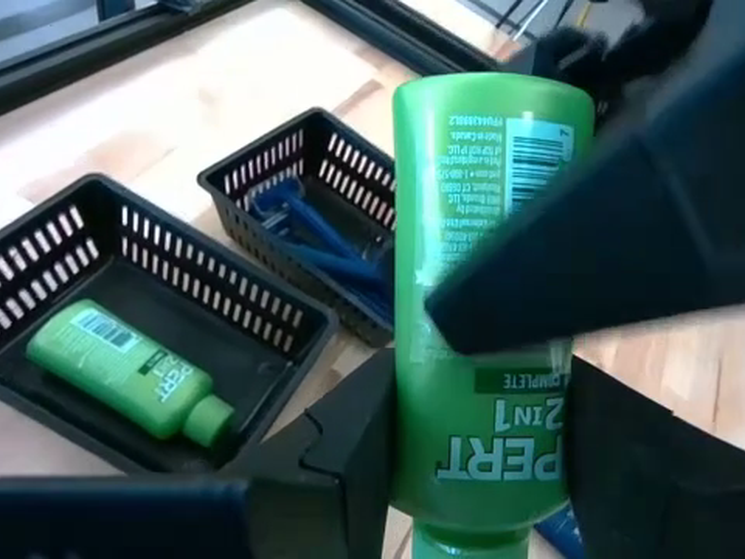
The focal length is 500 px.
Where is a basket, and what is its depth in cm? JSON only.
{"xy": [97, 247], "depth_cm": 28.2}
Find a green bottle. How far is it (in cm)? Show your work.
Pixel: (86, 347)
Endpoints: (47, 322), (222, 432)
Span in pixels = sqrt((222 - 47)**2 + (432 - 322)**2) = 207 px
True span ~ 9.9 cm
Depth = focal length * true span / span in pixels = 500 * 9.9 / 207 = 23.9 cm
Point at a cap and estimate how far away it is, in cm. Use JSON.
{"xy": [207, 421], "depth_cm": 24.5}
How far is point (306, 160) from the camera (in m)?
0.372
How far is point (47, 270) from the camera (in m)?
0.259
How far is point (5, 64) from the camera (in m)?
0.325
